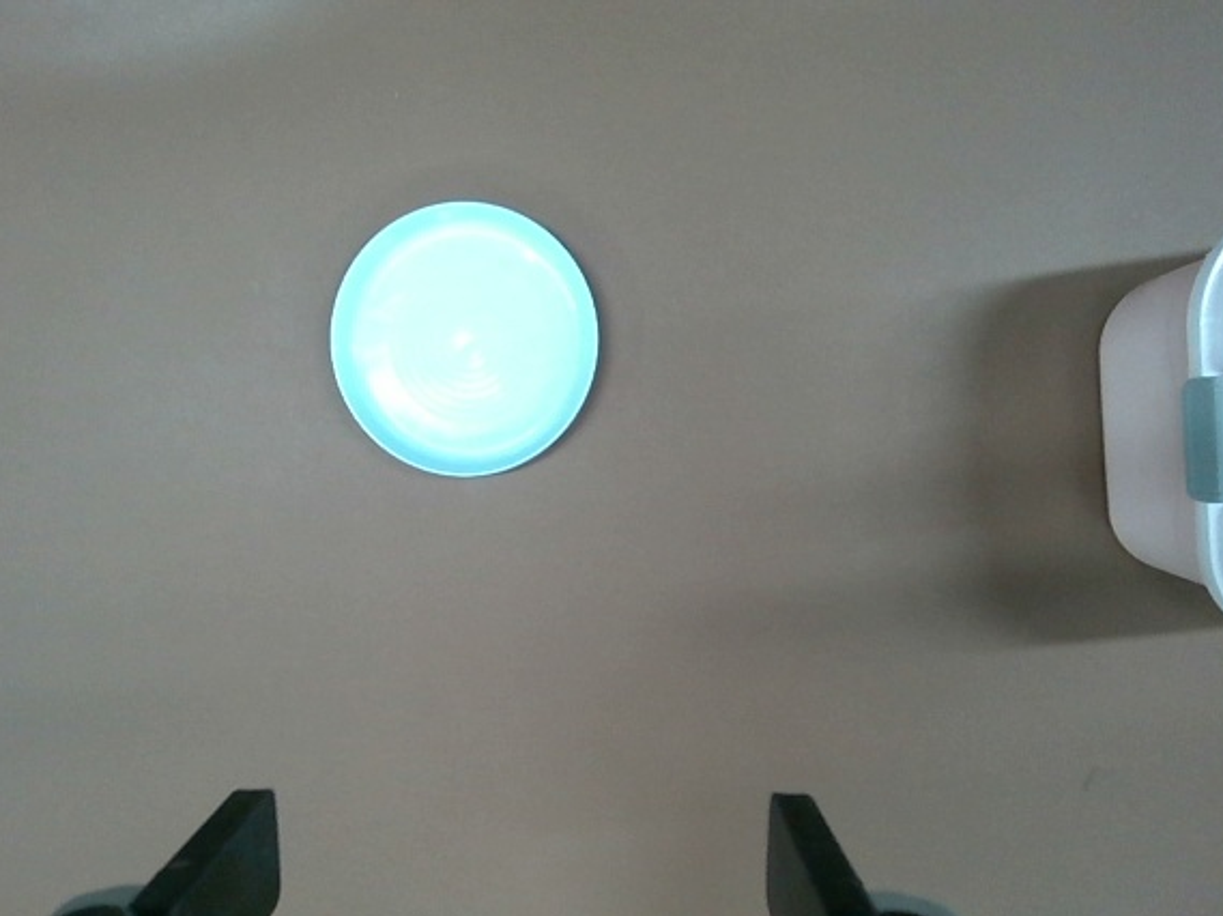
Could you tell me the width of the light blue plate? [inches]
roughly 7 inches

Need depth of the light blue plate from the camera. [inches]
roughly 23 inches

